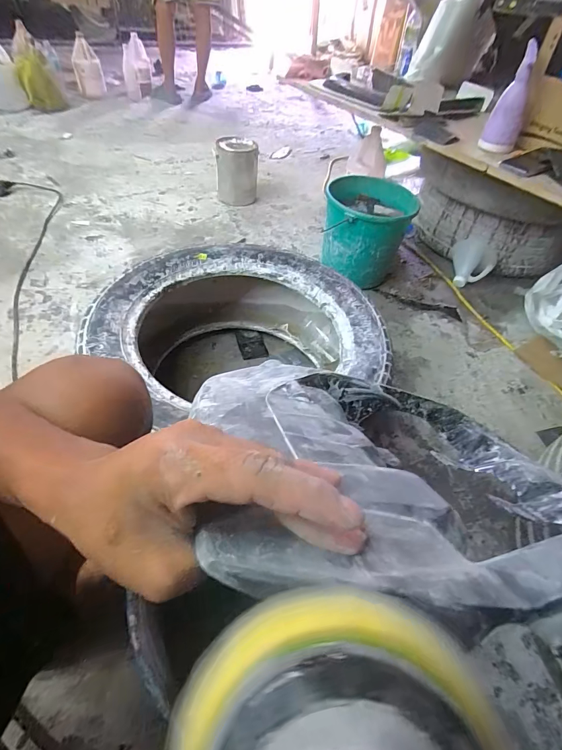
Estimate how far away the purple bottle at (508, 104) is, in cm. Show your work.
Opposite edges: (537, 40), (489, 151)
Real size ≈ 29.5 cm
Apparent size = √((537 − 489)² + (151 − 40)²) = 121 px
Focal length ≈ 370 px
Distance = focal length × real size / apparent size = 370 × 29.5 / 121 = 90.2 cm
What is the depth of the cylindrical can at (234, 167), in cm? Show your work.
Opposite edges: (236, 136), (236, 206)
Real size ≈ 27.9 cm
Apparent size = 206 − 136 = 70 px
Distance = focal length × real size / apparent size = 370 × 27.9 / 70 = 147.5 cm
